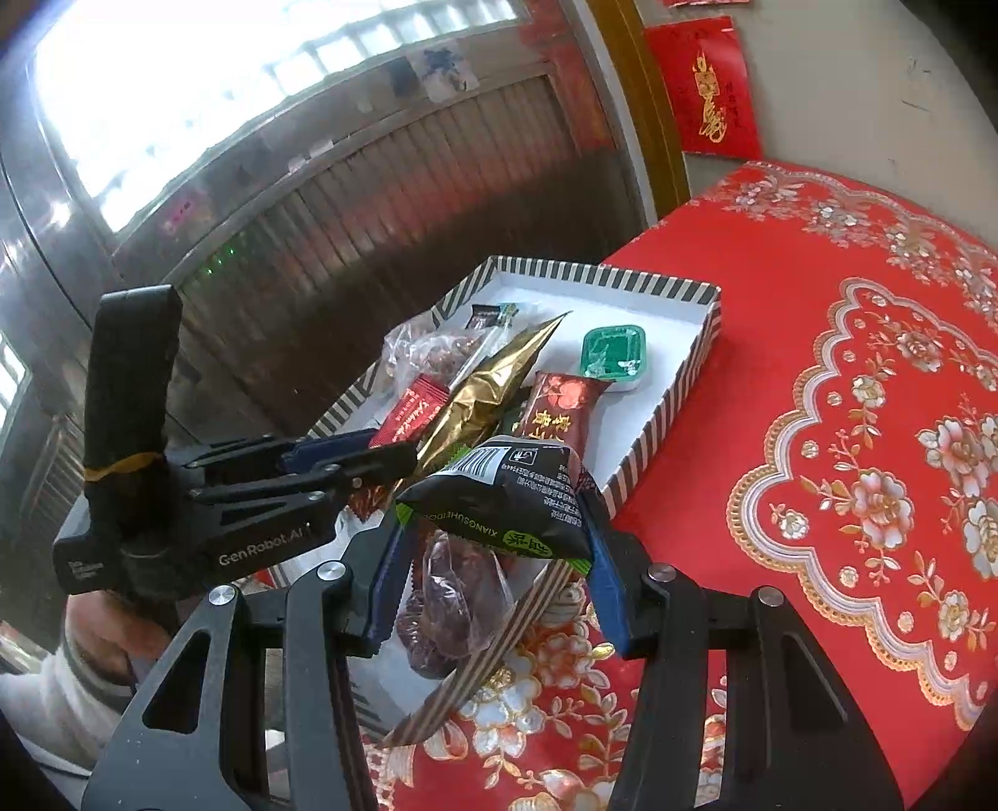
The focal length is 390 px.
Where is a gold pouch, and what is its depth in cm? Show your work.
Position in the image: (493, 387)
Opposite edges: (464, 378), (509, 408)
Apparent size = √((509 − 464)² + (408 − 378)²) = 54 px
Actual size ≈ 3.4 cm
Depth = focal length × actual size / apparent size = 390 × 3.4 / 54 = 24.6 cm
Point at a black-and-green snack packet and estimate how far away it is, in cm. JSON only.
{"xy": [506, 500], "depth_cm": 9.7}
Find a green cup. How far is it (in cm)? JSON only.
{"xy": [615, 359], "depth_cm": 23.4}
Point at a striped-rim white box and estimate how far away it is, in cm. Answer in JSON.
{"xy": [687, 381], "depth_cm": 20.2}
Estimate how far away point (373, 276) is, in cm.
44.6
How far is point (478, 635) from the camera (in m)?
0.126
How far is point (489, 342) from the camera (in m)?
0.243
